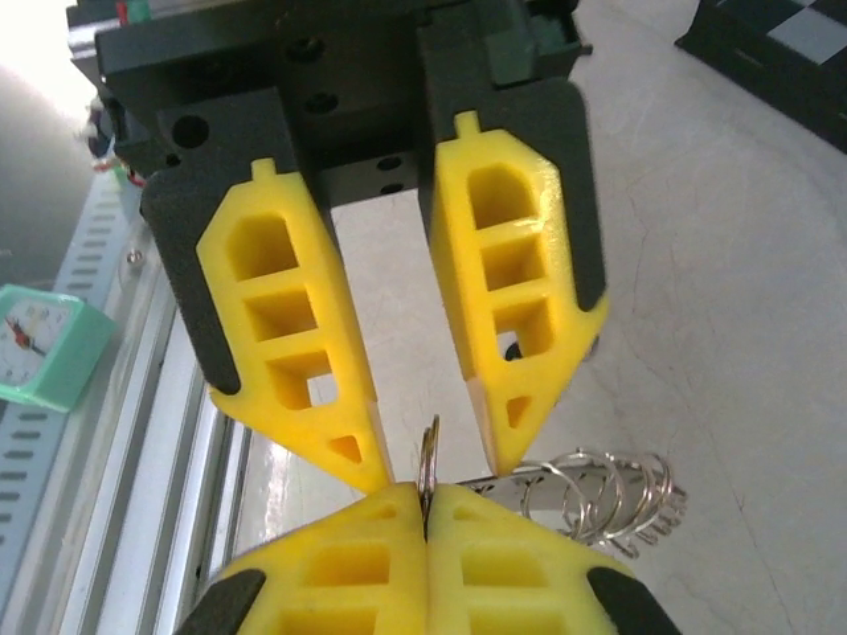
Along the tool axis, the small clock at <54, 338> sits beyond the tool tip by 7.3 in.
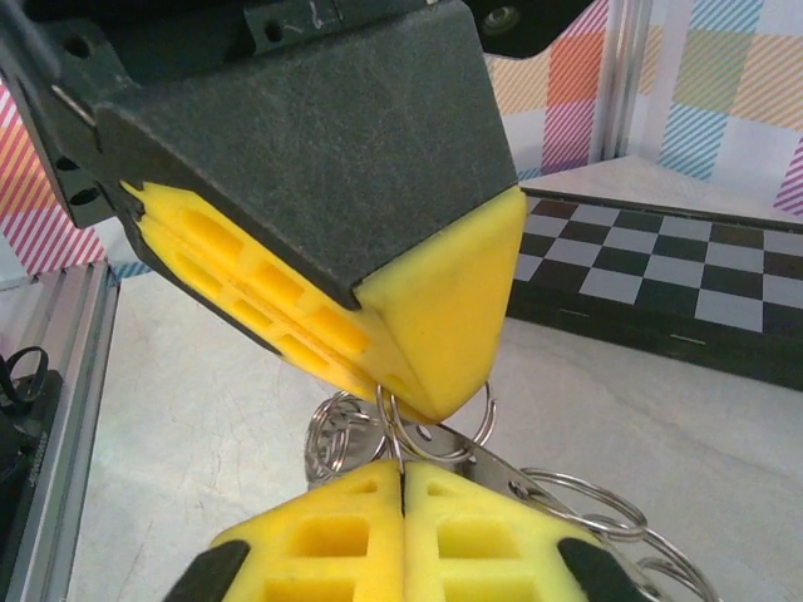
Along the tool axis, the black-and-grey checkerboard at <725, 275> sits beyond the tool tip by 11.2 in.
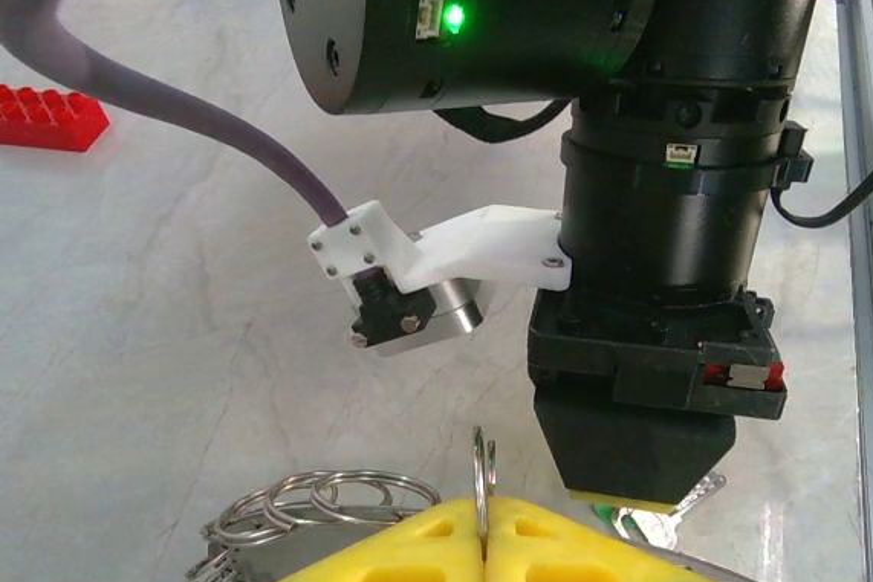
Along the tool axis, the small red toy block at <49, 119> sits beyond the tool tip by 12.0 in.
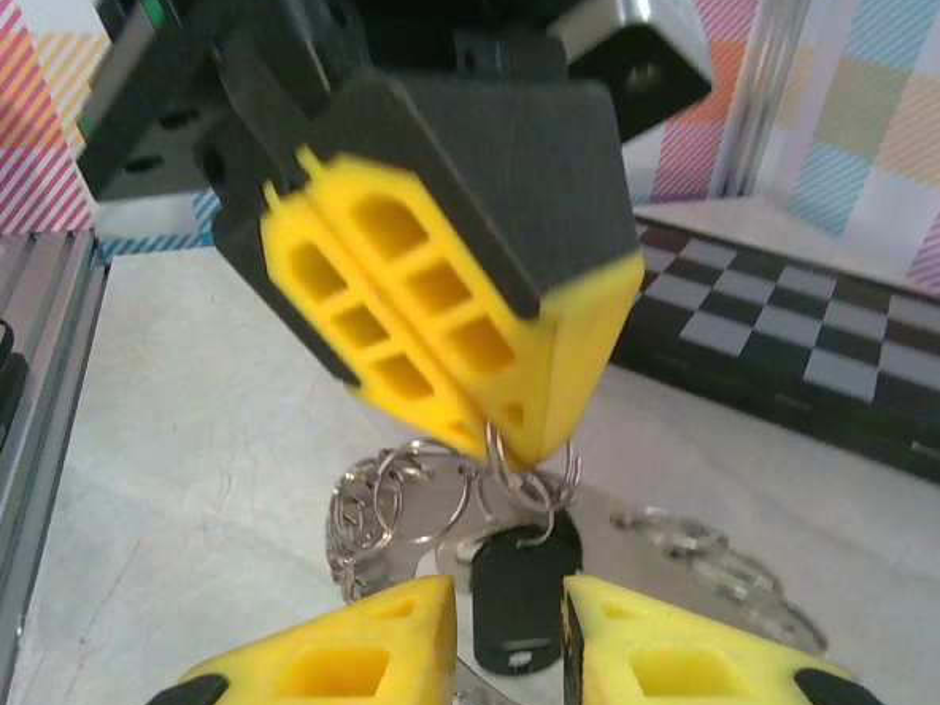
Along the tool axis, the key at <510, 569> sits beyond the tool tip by 0.9 in.
